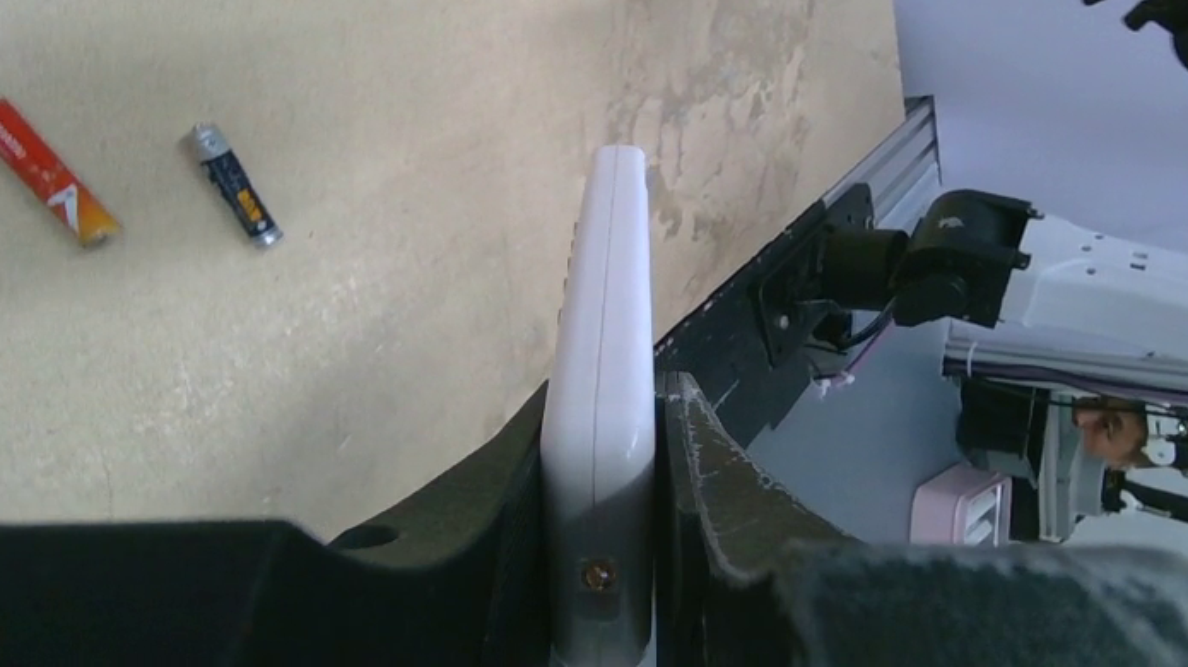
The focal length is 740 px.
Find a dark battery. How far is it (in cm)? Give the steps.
Location: (224, 170)
Endpoints: (197, 125), (269, 245)
Size in the image = sqrt((269 - 197)**2 + (245 - 125)**2) = 140 px
Real size ~ 4.3 cm
Distance = focal length * real size / size in the image = 740 * 4.3 / 140 = 22.7 cm
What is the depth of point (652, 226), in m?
0.42
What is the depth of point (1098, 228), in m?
0.72
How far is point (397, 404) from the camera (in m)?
0.30
